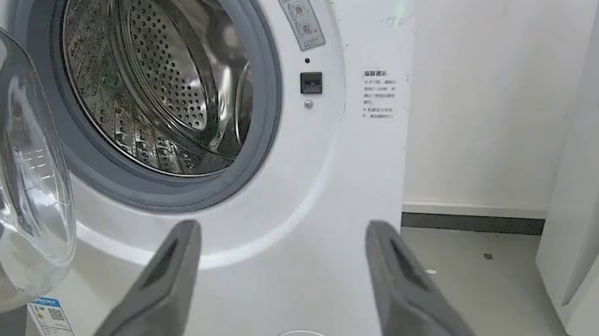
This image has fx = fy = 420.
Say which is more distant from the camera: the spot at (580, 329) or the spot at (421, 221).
the spot at (421, 221)

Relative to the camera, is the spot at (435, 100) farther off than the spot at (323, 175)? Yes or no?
yes

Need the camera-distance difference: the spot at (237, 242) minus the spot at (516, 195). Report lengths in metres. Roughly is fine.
about -0.41m

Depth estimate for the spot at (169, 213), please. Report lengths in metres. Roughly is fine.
about 0.54m

